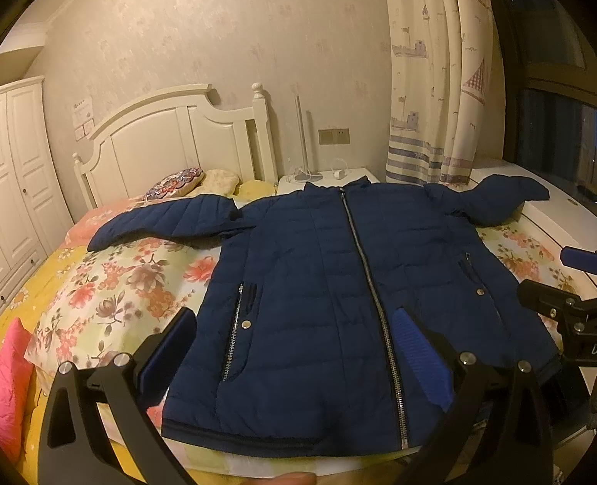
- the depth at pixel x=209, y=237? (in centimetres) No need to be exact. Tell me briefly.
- Roughly 48 cm.
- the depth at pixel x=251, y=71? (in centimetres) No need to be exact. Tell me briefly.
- Roughly 101 cm.
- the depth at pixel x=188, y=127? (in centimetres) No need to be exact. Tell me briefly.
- Roughly 112 cm.
